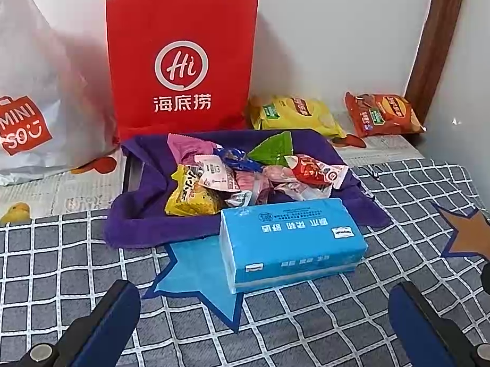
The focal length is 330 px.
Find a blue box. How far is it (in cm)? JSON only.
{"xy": [271, 245], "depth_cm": 34.5}
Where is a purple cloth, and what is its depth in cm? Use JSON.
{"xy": [135, 223], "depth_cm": 37.1}
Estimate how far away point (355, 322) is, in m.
0.342
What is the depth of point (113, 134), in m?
0.541
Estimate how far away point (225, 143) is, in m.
0.562
